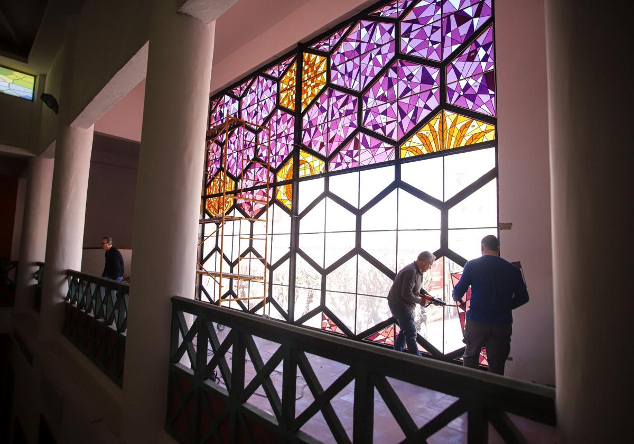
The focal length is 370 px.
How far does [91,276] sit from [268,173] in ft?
9.49

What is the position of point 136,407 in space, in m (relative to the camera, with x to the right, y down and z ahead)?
(-1.25, 1.29, 2.59)

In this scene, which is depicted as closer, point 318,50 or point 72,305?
point 72,305

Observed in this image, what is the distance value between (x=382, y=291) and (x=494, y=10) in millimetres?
3865

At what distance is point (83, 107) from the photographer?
484 cm

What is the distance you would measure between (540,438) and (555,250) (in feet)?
8.76

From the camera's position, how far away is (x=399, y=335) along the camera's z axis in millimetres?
4492

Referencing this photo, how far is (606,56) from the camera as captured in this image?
861mm

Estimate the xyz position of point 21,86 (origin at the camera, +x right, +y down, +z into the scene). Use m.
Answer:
(-6.55, -3.01, 8.32)

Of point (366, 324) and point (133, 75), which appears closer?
point (133, 75)

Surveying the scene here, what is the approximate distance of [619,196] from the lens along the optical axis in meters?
0.82

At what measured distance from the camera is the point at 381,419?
10.1 ft

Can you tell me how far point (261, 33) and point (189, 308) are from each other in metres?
7.12

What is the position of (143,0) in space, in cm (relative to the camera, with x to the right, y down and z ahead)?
(-157, -200, 339)

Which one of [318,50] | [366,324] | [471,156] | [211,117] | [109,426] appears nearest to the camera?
[109,426]

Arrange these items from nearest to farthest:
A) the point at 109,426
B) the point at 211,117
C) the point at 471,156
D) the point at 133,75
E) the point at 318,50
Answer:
the point at 109,426 → the point at 133,75 → the point at 471,156 → the point at 318,50 → the point at 211,117

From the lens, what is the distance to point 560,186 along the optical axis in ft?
3.19

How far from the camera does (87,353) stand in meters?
4.25

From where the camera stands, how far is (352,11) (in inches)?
239

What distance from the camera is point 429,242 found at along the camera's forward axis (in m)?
5.01

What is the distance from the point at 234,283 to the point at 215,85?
16.0 feet

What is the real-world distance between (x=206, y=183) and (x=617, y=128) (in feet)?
30.5

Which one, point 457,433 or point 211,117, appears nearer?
point 457,433
